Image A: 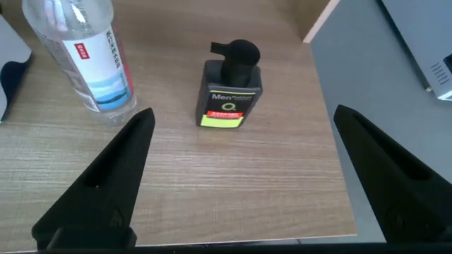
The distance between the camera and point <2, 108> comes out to 268mm.
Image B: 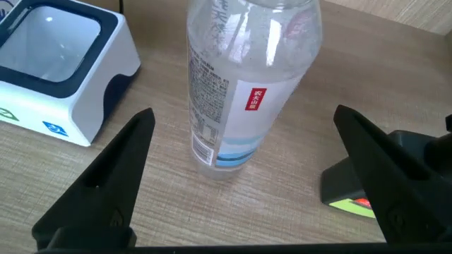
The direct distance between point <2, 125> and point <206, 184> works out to 210mm.
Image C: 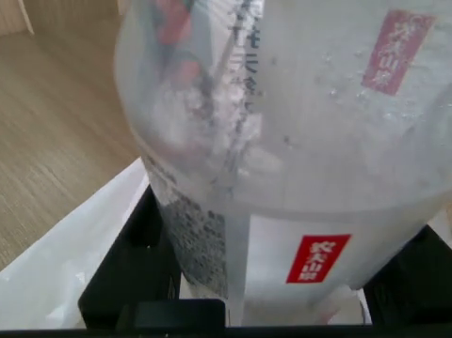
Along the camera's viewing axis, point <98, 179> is 275mm out.
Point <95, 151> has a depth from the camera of 295mm.
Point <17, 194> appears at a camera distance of 254mm.
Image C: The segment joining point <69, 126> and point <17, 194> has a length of 87mm.
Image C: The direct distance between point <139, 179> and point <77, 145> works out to 79mm.
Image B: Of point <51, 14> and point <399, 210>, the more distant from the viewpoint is point <51, 14>.
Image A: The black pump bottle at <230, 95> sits 259mm from the camera.
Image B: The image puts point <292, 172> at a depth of 245mm.
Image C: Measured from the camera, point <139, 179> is 269mm away.
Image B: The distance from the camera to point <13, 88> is 192mm.
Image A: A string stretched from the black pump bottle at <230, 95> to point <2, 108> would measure 269mm.
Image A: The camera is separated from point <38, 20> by 158mm.
